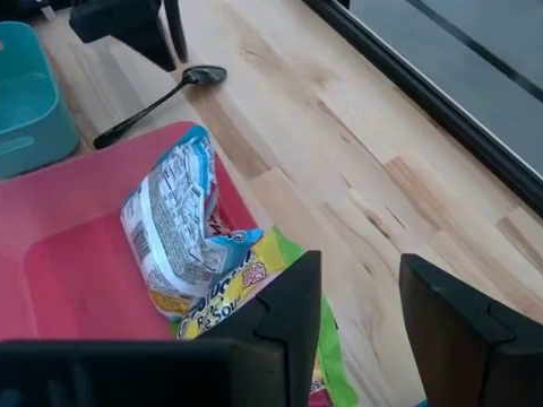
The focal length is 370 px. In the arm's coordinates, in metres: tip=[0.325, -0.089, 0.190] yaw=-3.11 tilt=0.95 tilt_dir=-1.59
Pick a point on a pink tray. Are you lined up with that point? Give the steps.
Pink tray: at (54, 286)
Spot straight below the gripper: (336, 342)
Error right in the picture: about -0.220 m
Error up in the picture: about 0.064 m
Picture right, in the arm's axes = (cos(yaw), sin(yaw)) = (cos(-3.11), sin(-3.11)) = (-1.000, -0.032)
Picture up, in the arm's axes = (-sin(yaw), cos(yaw)) = (0.032, -1.000)
Move = error right * picture right + error up * picture up = -0.220 * (-1.000, -0.032) + 0.064 * (0.032, -1.000) = (0.222, -0.057) m
Target = tip + move = (0.325, -0.089) + (0.222, -0.057) = (0.547, -0.146) m
Distance to move = sqrt(0.222^2 + (-0.057)^2) = 0.229 m
Lined up (within 0.02 m)? 0.229 >= 0.02, so no
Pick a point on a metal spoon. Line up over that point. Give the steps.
Metal spoon: at (204, 75)
Spot straight below the gripper: (336, 342)
Error right in the picture: about -0.143 m
Error up in the picture: about 0.318 m
Picture right, in the arm's axes = (cos(yaw), sin(yaw)) = (cos(-3.11), sin(-3.11)) = (-1.000, -0.032)
Picture up, in the arm's axes = (-sin(yaw), cos(yaw)) = (0.032, -1.000)
Move = error right * picture right + error up * picture up = -0.143 * (-1.000, -0.032) + 0.318 * (0.032, -1.000) = (0.153, -0.313) m
Target = tip + move = (0.325, -0.089) + (0.153, -0.313) = (0.478, -0.402) m
Distance to move = sqrt(0.153^2 + (-0.313)^2) = 0.348 m
Lined up before moving (within 0.02 m)? 0.348 >= 0.02, so no
